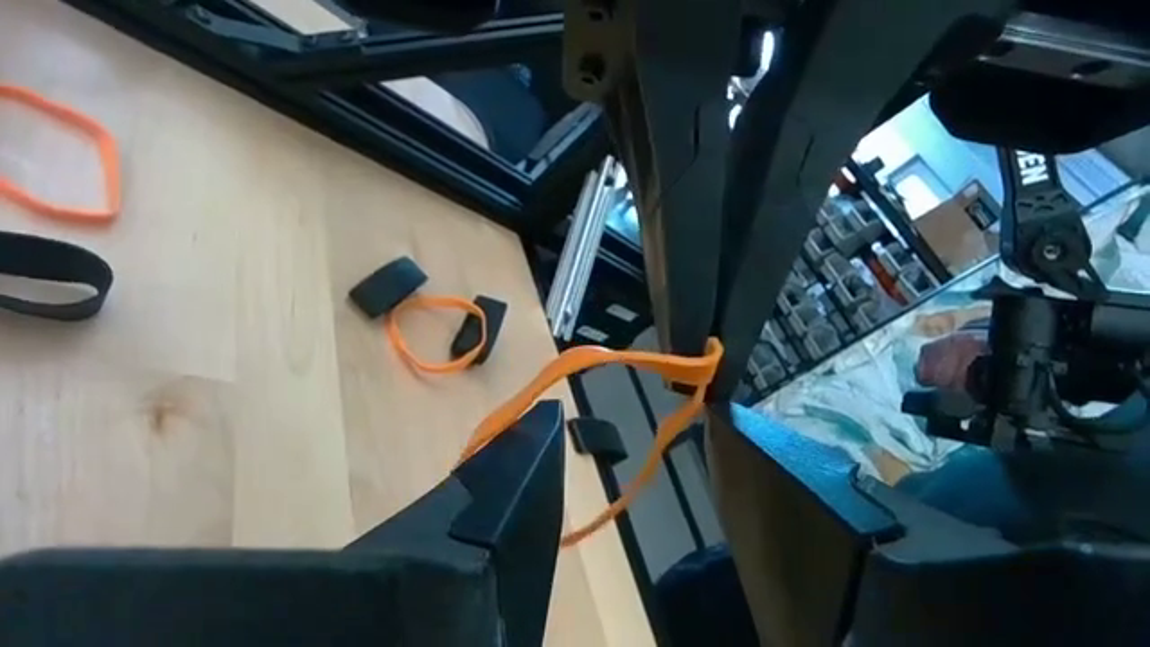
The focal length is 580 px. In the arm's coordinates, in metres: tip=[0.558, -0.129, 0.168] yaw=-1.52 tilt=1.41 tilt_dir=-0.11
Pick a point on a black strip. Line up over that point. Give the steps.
Black strip: pixel (42, 259)
Where the gripper would land: (633, 430)
Gap right in the picture ≈ -0.130 m
Gap up in the picture ≈ 0.093 m
Picture right, in the arm's axes = (cos(yaw), sin(yaw)) = (cos(-1.52), sin(-1.52)) = (0.051, -0.999)
Picture up, in the arm's axes = (-sin(yaw), cos(yaw)) = (0.999, 0.051)
Move = gap right × picture right + gap up × picture up = -0.130 × (0.051, -0.999) + 0.093 × (0.999, 0.051) = (0.086, 0.135) m
Goal = tip + move = (0.558, -0.129) + (0.086, 0.135) = (0.644, 0.006) m
Distance to move = √(0.086² + 0.135²) = 0.160 m
Lined up before the move (within 0.02 m)? 0.160 ≥ 0.02, so no
